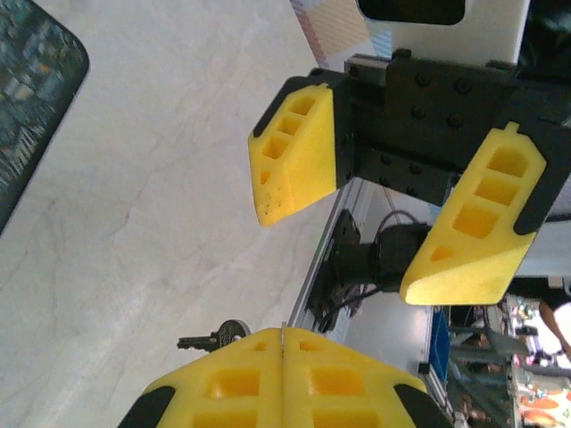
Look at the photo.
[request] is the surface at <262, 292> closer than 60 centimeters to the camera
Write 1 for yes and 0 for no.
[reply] 1
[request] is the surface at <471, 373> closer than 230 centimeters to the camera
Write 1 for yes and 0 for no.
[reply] 0
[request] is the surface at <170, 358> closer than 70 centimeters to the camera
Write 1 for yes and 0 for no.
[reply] 1
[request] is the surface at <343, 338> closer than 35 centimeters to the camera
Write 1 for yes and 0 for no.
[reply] 0
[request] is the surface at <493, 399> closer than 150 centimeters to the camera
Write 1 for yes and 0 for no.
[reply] 0
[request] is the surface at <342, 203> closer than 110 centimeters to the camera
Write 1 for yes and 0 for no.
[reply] 1
